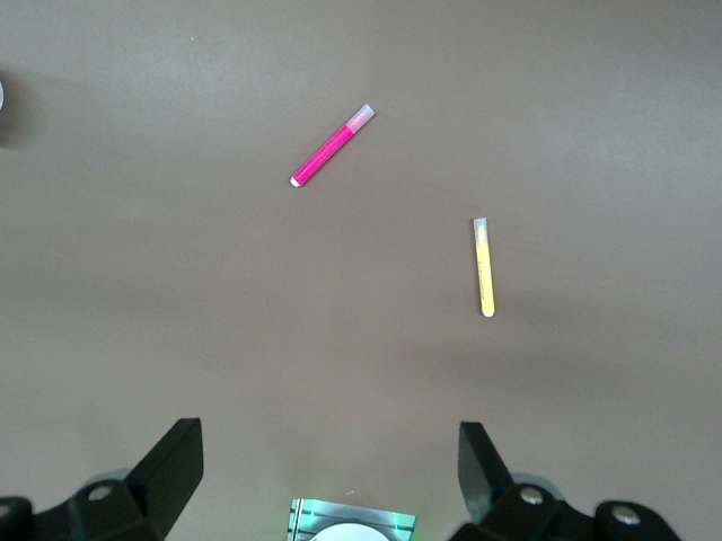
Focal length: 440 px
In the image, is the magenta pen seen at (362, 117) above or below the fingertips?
above
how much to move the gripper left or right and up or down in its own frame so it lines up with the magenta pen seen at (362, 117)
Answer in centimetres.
right: 1.3cm / up: 20.5cm
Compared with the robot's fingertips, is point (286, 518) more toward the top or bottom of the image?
bottom
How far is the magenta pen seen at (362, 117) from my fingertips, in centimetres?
~44.6cm
